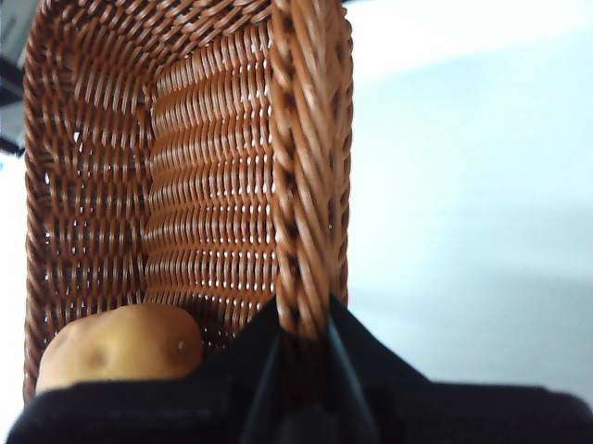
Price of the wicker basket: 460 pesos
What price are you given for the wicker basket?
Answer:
The wicker basket is priced at 460 pesos.
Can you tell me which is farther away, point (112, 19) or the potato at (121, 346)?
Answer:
point (112, 19)
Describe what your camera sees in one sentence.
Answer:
A brown woven basket with a rounded yellowish-tan item inside sits on a pale surface, with dark gripper fingers at the bottom of the view.
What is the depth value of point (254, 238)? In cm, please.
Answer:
around 19.0 centimetres
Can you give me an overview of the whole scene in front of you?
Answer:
I'm looking down at a brown woven basket on the left, with its thick braided rim running down the middle of the view. A lumpy, yellowish-tan item lies in the lower part of the basket, and a pale, blurry surface fills the right side. The dark fingers of my gripper are visible along the bottom edge.
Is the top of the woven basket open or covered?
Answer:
Open
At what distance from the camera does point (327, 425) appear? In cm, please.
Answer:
around 8.6 centimetres
